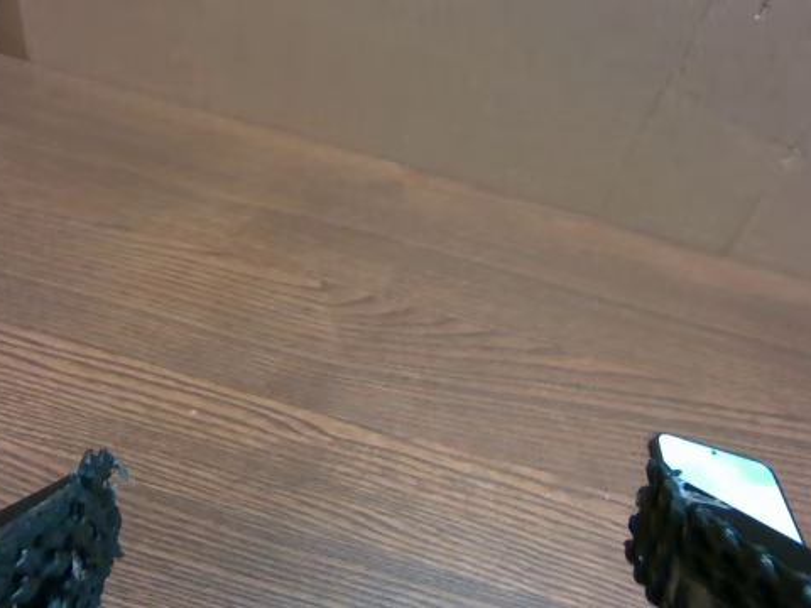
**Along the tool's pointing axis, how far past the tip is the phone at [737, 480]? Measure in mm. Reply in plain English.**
The axial distance from the jaws to the phone at [737, 480] is 176 millimetres.

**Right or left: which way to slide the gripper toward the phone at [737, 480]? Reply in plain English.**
The phone at [737, 480] is positioned to the gripper's right.

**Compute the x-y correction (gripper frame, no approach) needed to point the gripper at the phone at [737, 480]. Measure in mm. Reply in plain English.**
To line the gripper up with the phone at [737, 480] in its own frame, it should move 213 millimetres right and 166 millimetres down.

